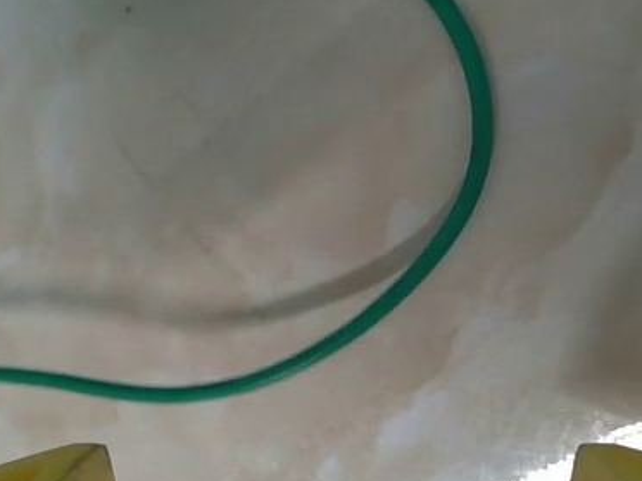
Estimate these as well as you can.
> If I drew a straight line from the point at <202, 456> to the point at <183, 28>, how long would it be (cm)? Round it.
8
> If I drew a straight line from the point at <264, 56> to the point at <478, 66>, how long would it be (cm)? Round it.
3
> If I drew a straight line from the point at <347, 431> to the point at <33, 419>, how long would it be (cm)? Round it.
7
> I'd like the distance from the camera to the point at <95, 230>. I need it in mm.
126
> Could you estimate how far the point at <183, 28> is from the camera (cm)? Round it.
11
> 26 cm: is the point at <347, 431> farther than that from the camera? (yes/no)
no
